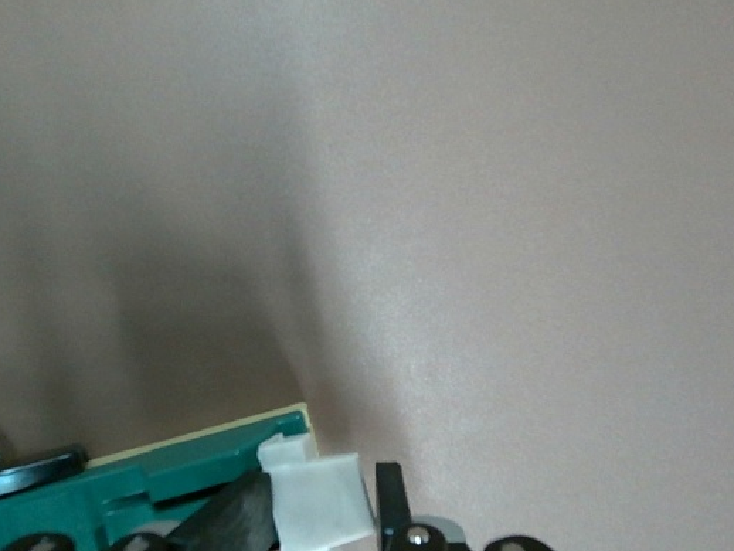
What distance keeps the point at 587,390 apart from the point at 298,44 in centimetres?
17.1

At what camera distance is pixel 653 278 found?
21.8 centimetres

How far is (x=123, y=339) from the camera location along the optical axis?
19.3 cm

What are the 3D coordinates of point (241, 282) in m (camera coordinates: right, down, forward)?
(-0.046, 0.003, 0.199)

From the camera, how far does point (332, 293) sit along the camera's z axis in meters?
0.20

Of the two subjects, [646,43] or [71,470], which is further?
[646,43]

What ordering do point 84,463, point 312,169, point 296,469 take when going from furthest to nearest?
point 312,169, point 84,463, point 296,469

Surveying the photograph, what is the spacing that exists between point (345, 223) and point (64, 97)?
111mm

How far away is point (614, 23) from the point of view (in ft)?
0.73

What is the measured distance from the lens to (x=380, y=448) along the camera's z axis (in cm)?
20.1

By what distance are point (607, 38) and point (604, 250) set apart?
84 millimetres

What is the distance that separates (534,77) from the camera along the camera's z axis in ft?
0.71

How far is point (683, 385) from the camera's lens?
216mm

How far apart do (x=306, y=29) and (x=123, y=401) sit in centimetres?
15.3

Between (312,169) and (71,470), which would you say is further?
(312,169)

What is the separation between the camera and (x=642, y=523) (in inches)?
8.28

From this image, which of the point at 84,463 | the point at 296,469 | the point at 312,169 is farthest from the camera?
the point at 312,169

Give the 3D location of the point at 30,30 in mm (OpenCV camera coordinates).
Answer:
(-121, -88, 197)

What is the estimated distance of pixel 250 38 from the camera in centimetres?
20.6

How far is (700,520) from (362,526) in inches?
5.93

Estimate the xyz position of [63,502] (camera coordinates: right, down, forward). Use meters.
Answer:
(-0.092, 0.069, 0.159)

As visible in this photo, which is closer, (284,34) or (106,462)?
(106,462)

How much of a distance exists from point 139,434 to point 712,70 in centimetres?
26.3
